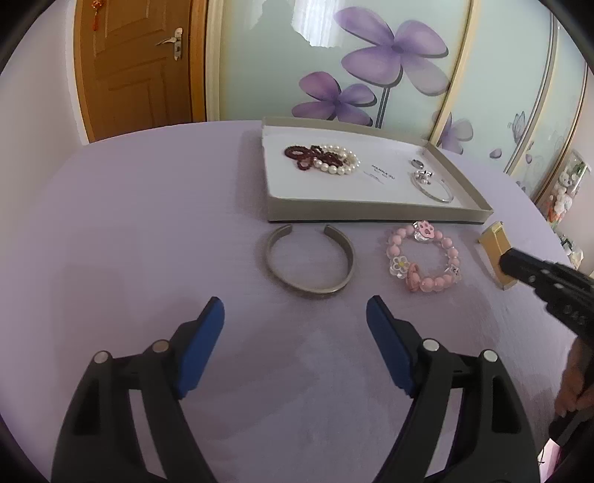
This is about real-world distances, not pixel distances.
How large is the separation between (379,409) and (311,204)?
6.64 inches

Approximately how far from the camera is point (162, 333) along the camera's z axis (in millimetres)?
131

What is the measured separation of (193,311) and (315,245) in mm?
112

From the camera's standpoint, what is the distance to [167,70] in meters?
0.812

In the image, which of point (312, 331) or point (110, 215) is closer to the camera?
point (312, 331)

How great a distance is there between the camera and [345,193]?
0.242 meters

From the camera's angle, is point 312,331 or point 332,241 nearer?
point 312,331

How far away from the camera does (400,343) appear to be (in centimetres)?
7.5

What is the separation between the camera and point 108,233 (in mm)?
177

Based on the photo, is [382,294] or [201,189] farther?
[201,189]

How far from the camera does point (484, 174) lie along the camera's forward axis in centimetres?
39.9

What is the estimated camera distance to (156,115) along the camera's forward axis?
40.02 inches

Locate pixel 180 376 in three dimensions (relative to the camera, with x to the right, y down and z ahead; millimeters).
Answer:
(-40, 46, 61)

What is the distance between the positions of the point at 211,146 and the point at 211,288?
0.738 ft

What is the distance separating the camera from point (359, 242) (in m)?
0.202

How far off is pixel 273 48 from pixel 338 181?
57.0cm

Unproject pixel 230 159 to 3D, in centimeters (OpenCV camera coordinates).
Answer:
(-8.5, -10.7, 27.2)

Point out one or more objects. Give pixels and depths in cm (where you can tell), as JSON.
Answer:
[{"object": "cuff bangle", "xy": [310, 262]}, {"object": "yellow watch", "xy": [496, 245]}, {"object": "wooden door", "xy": [137, 62]}, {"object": "lilac cloth", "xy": [148, 230], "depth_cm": 18.5}]
